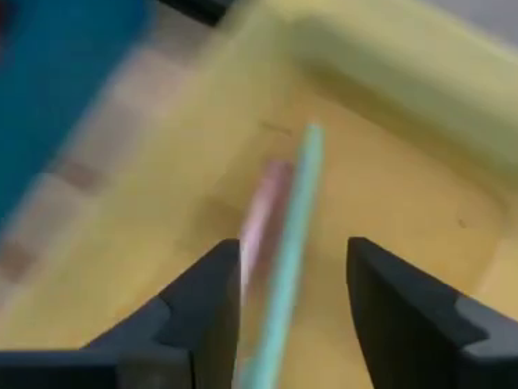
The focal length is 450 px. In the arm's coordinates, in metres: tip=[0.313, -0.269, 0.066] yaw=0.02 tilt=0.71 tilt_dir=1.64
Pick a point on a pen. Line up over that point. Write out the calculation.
Pen: at (281, 262)
Going straight down, the gripper lands at: (291, 287)
Gap right in the picture ≈ -0.004 m
Gap up in the picture ≈ 0.009 m
Picture right, in the arm's axes = (cos(yaw), sin(yaw)) = (cos(0.02), sin(0.02)) = (1.000, 0.020)
Picture up, in the arm's axes = (-sin(yaw), cos(yaw)) = (-0.020, 1.000)
Move = gap right × picture right + gap up × picture up = -0.004 × (1.000, 0.020) + 0.009 × (-0.020, 1.000) = (-0.004, 0.009) m
Target = tip + move = (0.313, -0.269) + (-0.004, 0.009) = (0.309, -0.260) m
Distance to move = √((-0.004)² + 0.009²) = 0.010 m
Lined up to begin with (within 0.02 m)? 0.010 < 0.02, so yes
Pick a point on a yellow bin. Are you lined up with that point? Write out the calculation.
Yellow bin: at (497, 137)
Going straight down, the gripper lands at: (291, 287)
Gap right in the picture ≈ 0.078 m
Gap up in the picture ≈ 0.052 m
Picture right, in the arm's axes = (cos(yaw), sin(yaw)) = (cos(0.02), sin(0.02)) = (1.000, 0.020)
Picture up, in the arm's axes = (-sin(yaw), cos(yaw)) = (-0.020, 1.000)
Move = gap right × picture right + gap up × picture up = 0.078 × (1.000, 0.020) + 0.052 × (-0.020, 1.000) = (0.077, 0.054) m
Target = tip + move = (0.313, -0.269) + (0.077, 0.054) = (0.390, -0.215) m
Distance to move = √(0.077² + 0.054²) = 0.094 m
Lined up (within 0.02 m)? 0.094 ≥ 0.02, so no
